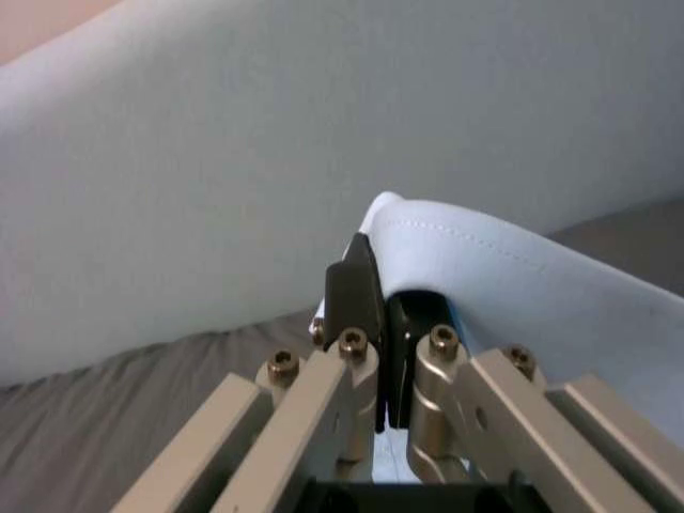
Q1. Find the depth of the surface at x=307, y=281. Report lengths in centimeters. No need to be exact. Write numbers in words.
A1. fifty-seven centimetres

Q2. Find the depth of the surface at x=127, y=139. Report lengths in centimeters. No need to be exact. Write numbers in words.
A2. forty-six centimetres

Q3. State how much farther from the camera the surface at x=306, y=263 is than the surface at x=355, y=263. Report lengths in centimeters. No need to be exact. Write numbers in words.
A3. forty-two centimetres

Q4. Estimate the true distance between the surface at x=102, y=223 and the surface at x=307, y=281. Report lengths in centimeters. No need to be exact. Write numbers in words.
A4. thirty-two centimetres

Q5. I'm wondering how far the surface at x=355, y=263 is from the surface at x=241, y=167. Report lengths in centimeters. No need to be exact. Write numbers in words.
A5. thirty-eight centimetres

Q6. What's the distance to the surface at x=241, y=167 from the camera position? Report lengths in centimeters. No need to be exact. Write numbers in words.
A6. forty-seven centimetres

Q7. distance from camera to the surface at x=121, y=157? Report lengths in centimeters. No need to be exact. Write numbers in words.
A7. forty-seven centimetres

